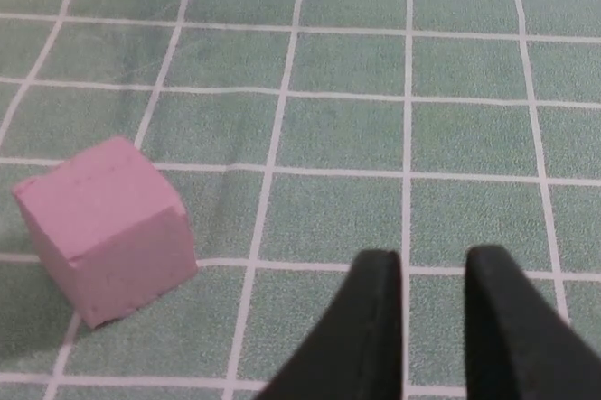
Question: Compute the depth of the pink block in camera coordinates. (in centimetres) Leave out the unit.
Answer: 22.1

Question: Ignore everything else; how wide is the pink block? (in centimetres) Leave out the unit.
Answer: 4.3

